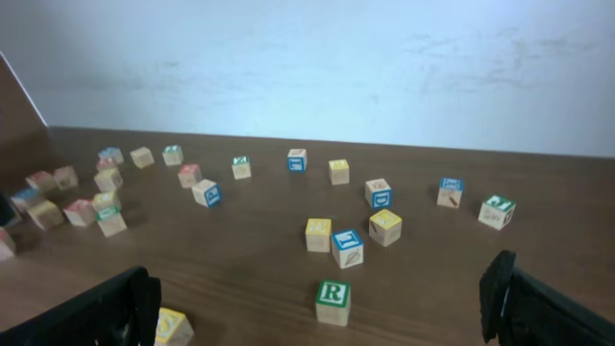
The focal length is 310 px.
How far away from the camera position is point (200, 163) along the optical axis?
64.2 centimetres

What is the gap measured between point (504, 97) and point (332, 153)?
317 mm

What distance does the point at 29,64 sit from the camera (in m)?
0.834

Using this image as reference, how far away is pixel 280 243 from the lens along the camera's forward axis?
0.425 meters

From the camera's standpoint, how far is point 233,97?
0.696m

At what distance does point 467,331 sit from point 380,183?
0.226 metres

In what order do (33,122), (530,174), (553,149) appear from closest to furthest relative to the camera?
(530,174) < (553,149) < (33,122)

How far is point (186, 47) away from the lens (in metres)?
0.668

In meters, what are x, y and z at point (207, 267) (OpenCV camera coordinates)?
(-0.125, 0.122, 0.398)

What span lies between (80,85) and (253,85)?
0.507 metres

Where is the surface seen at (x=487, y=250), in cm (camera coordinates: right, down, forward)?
(22.5, 9.6, 38.1)

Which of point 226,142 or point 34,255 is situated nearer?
point 34,255

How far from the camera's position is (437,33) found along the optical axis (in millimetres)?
517

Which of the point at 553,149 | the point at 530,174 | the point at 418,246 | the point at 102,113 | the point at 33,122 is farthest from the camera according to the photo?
the point at 33,122

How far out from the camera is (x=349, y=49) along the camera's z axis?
572 millimetres

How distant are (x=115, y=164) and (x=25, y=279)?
0.270 meters

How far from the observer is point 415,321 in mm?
312

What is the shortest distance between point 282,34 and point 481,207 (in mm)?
455

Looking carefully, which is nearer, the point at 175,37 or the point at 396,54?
the point at 396,54

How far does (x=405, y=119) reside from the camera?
0.608 meters

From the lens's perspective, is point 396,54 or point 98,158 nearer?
point 396,54

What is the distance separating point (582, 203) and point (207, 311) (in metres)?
0.526

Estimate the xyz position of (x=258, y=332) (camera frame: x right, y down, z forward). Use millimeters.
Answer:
(-47, 163, 317)
